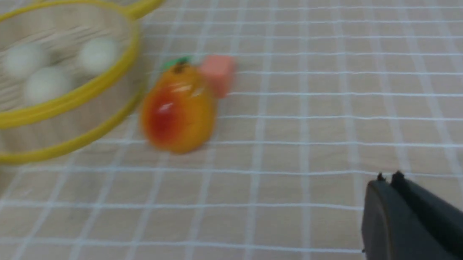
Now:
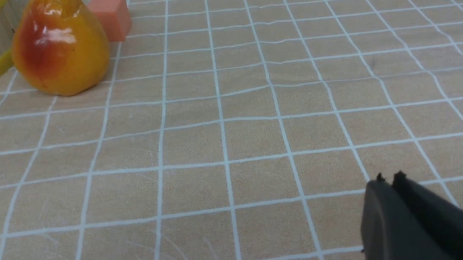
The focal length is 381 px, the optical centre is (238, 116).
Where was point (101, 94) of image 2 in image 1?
[202, 156]
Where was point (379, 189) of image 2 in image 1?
on the gripper
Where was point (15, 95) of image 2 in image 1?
[133, 145]
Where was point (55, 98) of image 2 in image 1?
[166, 155]
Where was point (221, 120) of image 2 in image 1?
[304, 203]
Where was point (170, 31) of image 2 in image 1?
[267, 91]
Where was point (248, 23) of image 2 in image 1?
[343, 92]
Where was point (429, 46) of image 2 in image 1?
out of view
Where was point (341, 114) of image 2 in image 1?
hidden
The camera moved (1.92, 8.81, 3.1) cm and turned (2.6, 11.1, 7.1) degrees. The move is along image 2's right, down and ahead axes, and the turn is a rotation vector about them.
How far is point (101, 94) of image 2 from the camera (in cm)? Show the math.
Match in image 1: (202, 156)
Lens distortion: small
Without the rotation = (202, 156) rotated by (-2.6, -11.1, -7.1) degrees = (132, 184)
Disparity in y = 184 − 94 = 90 px
Pixels from centre = 184 − 116 = 68 px
Depth = (focal length × move down − pixels from centre × move ahead) ÷ disparity = (381 × 8.81 − 68 × 3.1) ÷ 90 = (3356.61 − 210.8) ÷ 90 = 3145.81 ÷ 90 = 35.0 cm
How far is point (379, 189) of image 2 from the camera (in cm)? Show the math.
Match in image 1: it moves with the camera, so can't triangulate
Depth by eye ≈ 10.2 cm
